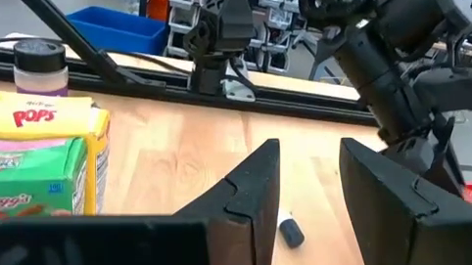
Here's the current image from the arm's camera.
Along the approach direction, how far must the gripper still advance to reach the green box at <24, 182>, in centimeters? 4.9
Is the yellow box at <14, 115> positioned to the left or right of the gripper in this frame? left
Quick one: lateral offset from the jaws to the green box at <24, 182>, in centimeters? Count right as positive. -15.0
How far must the end effector move forward until its tips are level with the yellow box at <14, 115>, in centimeters? 9.0
